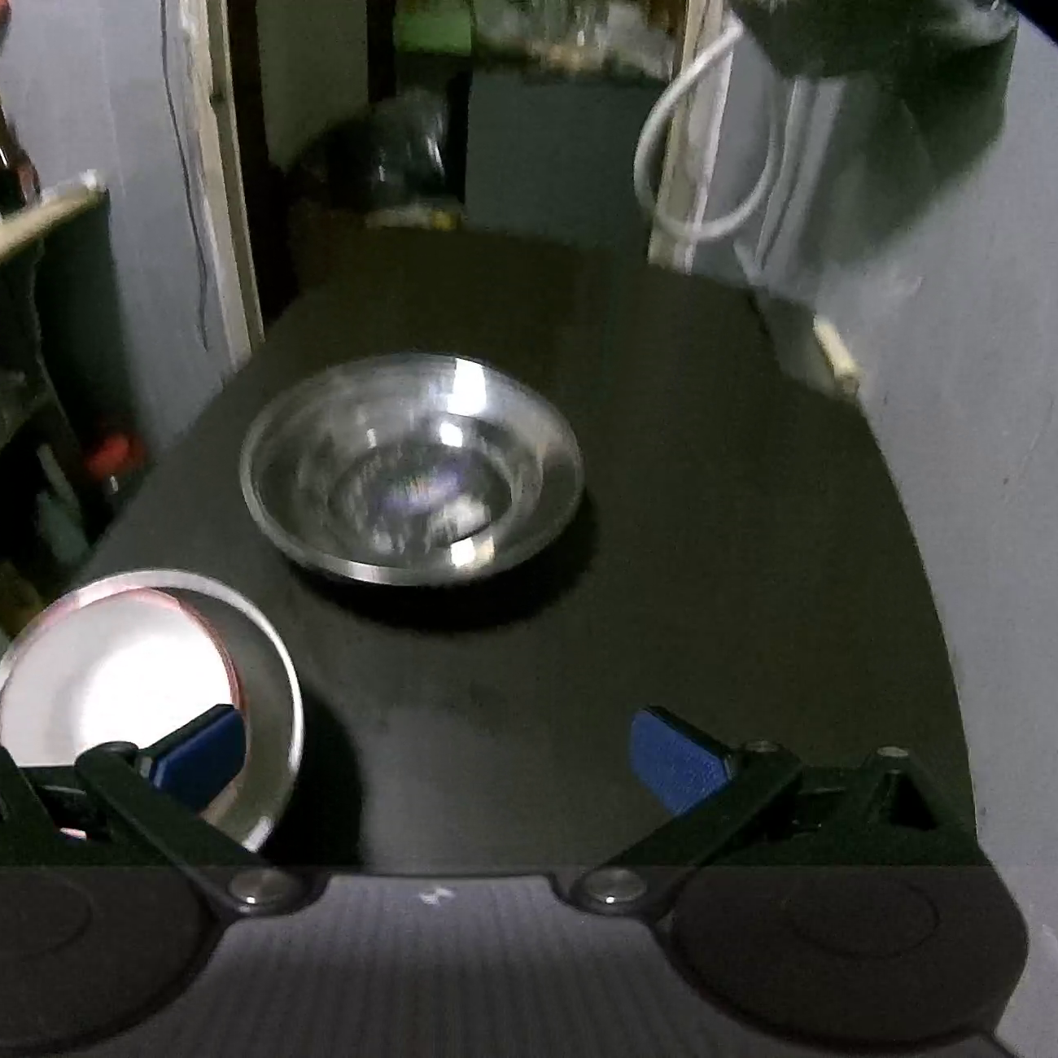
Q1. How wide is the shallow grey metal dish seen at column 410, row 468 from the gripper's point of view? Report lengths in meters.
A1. 0.172 m

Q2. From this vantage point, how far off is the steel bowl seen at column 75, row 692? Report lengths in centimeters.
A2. 18.3 cm

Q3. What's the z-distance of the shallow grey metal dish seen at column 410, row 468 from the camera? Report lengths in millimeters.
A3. 329 mm

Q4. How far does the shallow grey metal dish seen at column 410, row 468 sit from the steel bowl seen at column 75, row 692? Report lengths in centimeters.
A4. 20.8 cm

